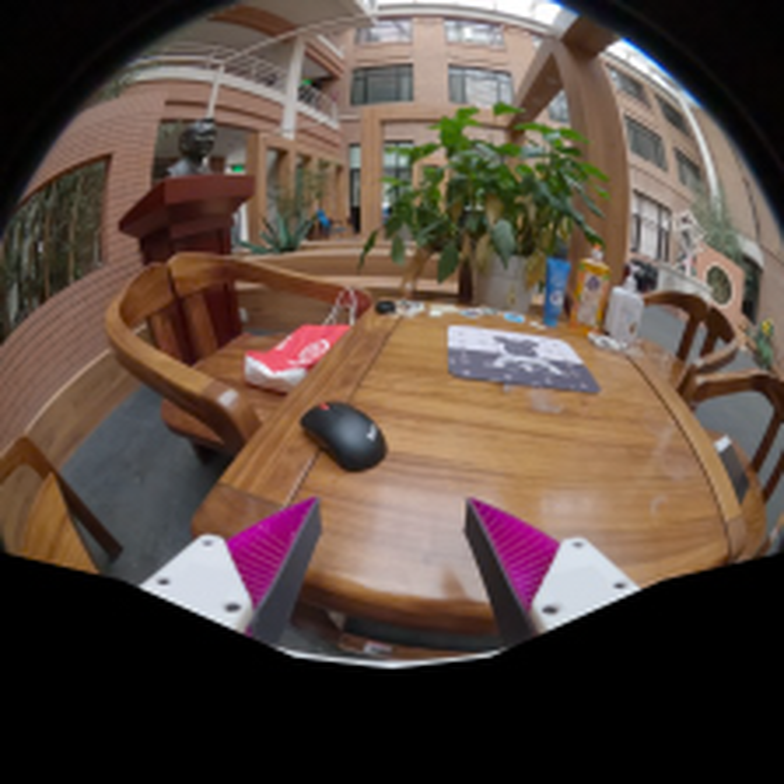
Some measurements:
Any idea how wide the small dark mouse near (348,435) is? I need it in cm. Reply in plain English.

A gripper closing on the small dark mouse near (348,435) needs an opening of about 4.4 cm.

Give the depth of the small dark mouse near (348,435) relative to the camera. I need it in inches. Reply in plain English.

Looking through the camera, the small dark mouse near (348,435) is about 11.3 in away.

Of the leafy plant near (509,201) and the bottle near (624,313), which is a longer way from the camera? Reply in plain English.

Looking at the leafy plant near (509,201) and the bottle near (624,313), the one further back is the leafy plant.

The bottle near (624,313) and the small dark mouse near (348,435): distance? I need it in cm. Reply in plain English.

distance from the bottle near (624,313) to the small dark mouse near (348,435) is roughly 69.9 cm

